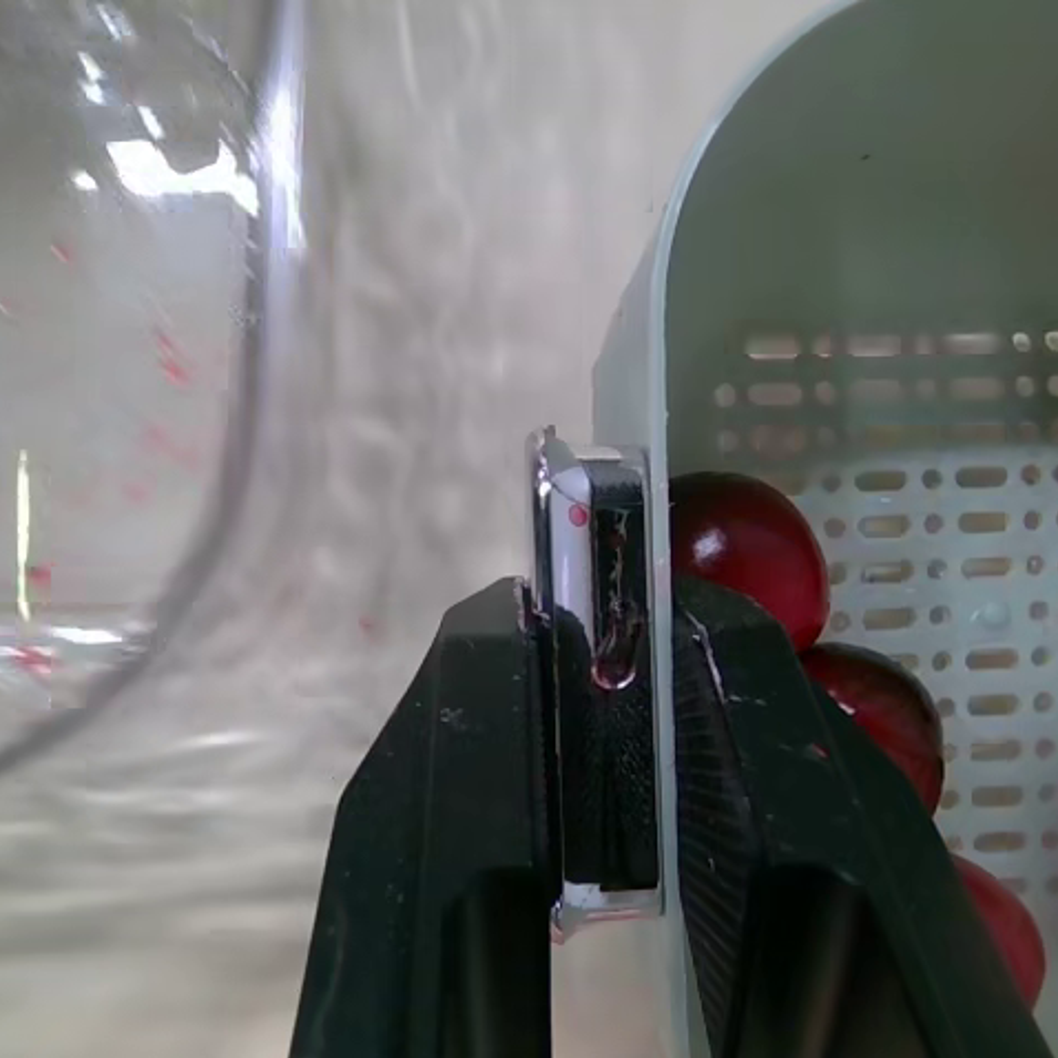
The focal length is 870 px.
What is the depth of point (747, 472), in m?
0.143
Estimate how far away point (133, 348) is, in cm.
14.5
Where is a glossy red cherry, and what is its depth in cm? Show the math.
Location: (888, 702)
Edges: (835, 645), (943, 768)
Size in pixels = sqrt((943 - 835)^2 + (768 - 645)^2) = 164 px
Real size: about 2.3 cm
Depth = focal length * real size / size in pixels = 870 * 2.3 / 164 = 12.2 cm
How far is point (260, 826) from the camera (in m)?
0.137
